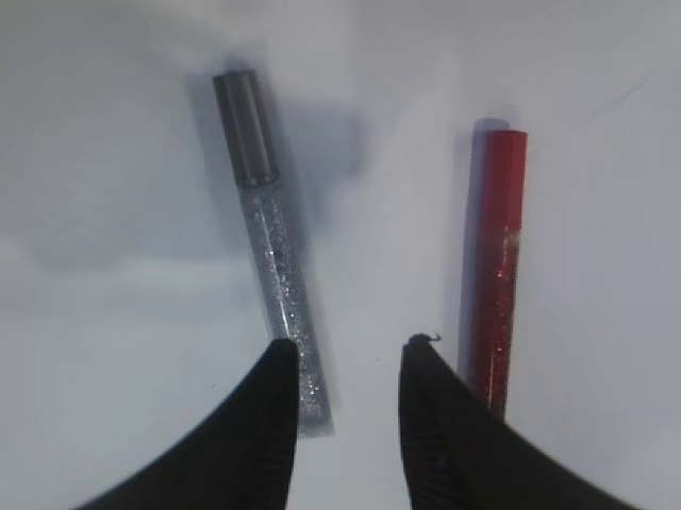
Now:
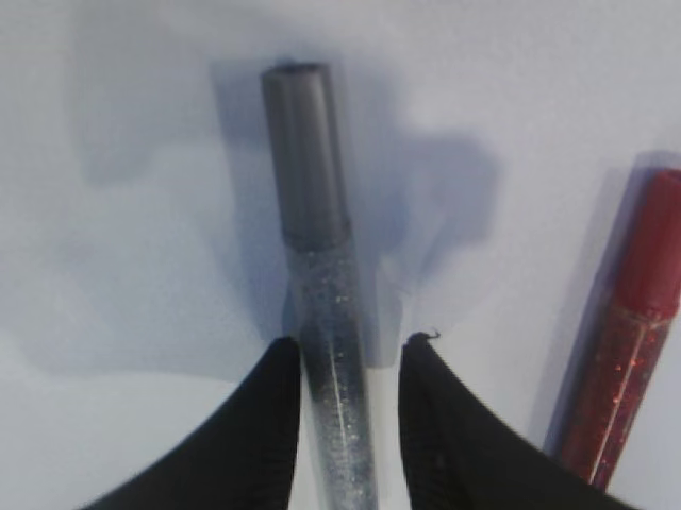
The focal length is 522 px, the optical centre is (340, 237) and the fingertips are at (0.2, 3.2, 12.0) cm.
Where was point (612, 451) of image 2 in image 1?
[503, 343]
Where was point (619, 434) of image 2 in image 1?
[506, 328]
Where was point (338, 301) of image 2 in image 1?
[274, 223]
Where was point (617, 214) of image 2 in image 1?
[471, 164]
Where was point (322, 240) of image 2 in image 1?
[260, 179]
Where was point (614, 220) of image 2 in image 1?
[470, 169]
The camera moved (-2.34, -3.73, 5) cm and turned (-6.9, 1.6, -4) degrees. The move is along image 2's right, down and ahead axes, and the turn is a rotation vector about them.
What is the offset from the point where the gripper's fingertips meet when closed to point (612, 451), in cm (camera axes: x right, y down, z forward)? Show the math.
Match in image 1: (503, 343)
Lens distortion: small
With the camera's turn undone = (503, 343) rotated by (6.9, -1.6, 4) degrees = (479, 289)
Parallax in y = 289 - 451 = -162 px
Pixels from centre = 289 - 237 = 52 px
Depth = (focal length · move down - pixels from centre · move ahead) / parallax = (522 · (-3.73) - 52 · 5) / (-162) = (-1947.06 - 260) / (-162) = -2207.06 / (-162) = 13.6 cm
Right of the camera = (x - centre x) · depth / focal length = (612 - 340) · 13.6 / 522 = 7.1 cm
Down from the camera = (y - centre y) · depth / focal length = (451 - 237) · 13.6 / 522 = 5.6 cm
Offset = (right, down, depth) - fingertips = (7.1, 5.6, 13.6) - (0.2, 3.2, 12.0) = (6.9, 2.4, 1.6) cm
Would closing now pinch that exact spot? no
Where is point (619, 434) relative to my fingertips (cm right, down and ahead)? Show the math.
Match in image 1: (506, 328)
Lens distortion: small
With the camera's turn undone = (506, 328) rotated by (6.9, -1.6, 4) degrees = (483, 274)
Parallax in y = 274 - 434 = -160 px
Pixels from centre = 274 - 237 = 37 px
Depth = (focal length · move down - pixels from centre · move ahead) / parallax = (522 · (-3.73) - 37 · 5) / (-160) = (-1947.06 - 185) / (-160) = -2132.06 / (-160) = 13.3 cm
Right of the camera = (x - centre x) · depth / focal length = (619 - 340) · 13.3 / 522 = 7.1 cm
Down from the camera = (y - centre y) · depth / focal length = (434 - 237) · 13.3 / 522 = 5.0 cm
Offset = (right, down, depth) - fingertips = (7.1, 5.0, 13.3) - (0.2, 3.2, 12.0) = (6.9, 1.8, 1.3) cm
Would closing now pinch that exact spot? no
